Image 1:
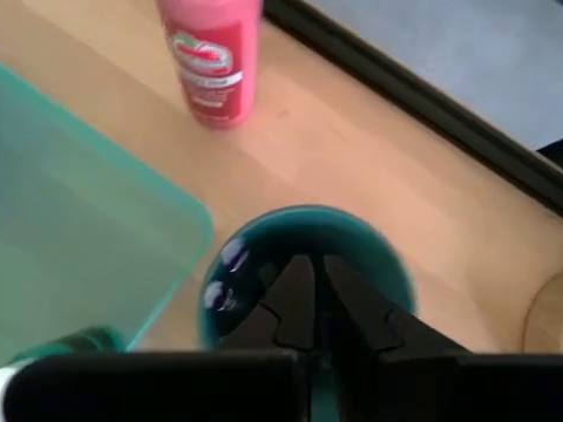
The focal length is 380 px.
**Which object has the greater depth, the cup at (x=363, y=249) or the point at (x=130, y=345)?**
point at (x=130, y=345)

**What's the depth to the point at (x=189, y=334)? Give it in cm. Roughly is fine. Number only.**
26

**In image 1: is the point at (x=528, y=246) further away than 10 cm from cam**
Yes.

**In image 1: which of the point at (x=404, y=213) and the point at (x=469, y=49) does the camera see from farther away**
point at (x=469, y=49)

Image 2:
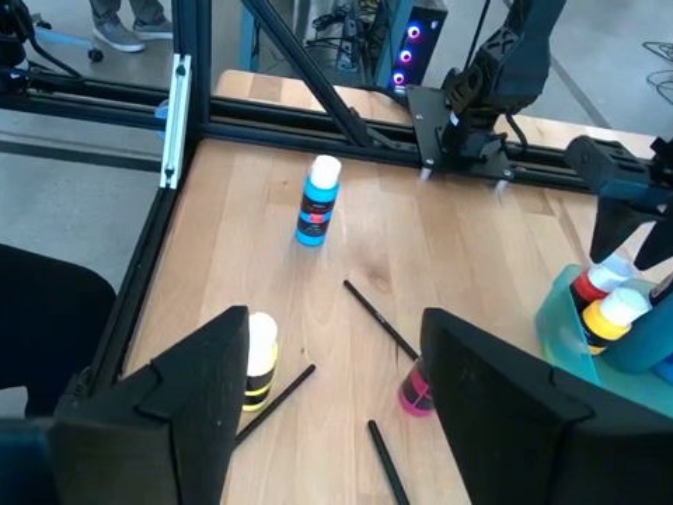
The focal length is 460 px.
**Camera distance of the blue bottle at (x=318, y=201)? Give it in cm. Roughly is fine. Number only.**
45

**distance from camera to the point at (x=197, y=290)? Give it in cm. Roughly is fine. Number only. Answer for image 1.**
26

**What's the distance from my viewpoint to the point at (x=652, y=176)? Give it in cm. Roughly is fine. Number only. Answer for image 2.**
34

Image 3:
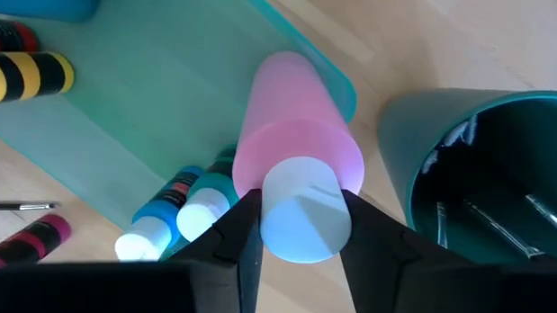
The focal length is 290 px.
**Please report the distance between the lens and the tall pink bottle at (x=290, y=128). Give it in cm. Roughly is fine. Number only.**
11

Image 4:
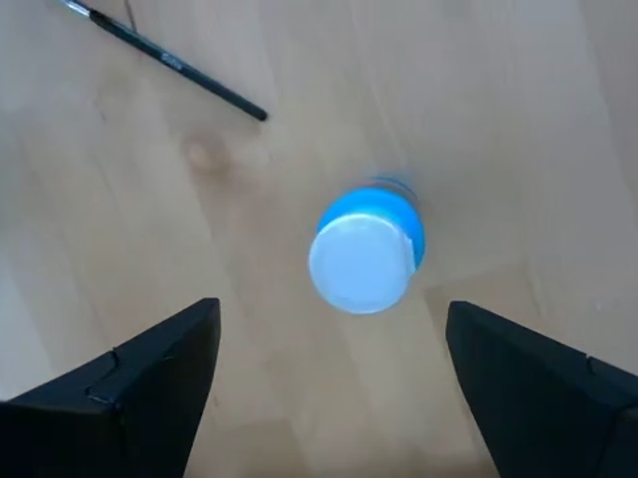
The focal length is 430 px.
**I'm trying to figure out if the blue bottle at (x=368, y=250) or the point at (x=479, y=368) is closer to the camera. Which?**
point at (x=479, y=368)

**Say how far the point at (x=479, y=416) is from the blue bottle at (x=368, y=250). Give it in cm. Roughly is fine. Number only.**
5

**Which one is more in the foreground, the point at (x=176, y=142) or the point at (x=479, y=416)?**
point at (x=479, y=416)

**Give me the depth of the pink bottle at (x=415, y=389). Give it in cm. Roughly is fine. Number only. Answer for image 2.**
37

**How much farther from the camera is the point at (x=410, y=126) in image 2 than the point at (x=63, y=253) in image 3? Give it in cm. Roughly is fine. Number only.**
35

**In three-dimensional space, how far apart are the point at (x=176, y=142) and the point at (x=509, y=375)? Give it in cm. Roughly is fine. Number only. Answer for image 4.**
19

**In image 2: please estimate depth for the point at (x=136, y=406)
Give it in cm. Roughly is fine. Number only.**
6

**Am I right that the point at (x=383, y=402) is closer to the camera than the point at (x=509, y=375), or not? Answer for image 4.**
No.

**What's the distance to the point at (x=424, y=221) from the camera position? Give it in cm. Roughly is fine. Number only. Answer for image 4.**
20

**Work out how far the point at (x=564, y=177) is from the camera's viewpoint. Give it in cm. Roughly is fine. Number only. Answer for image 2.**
65

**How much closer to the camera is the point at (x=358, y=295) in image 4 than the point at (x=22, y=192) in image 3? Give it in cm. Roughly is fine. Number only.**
17

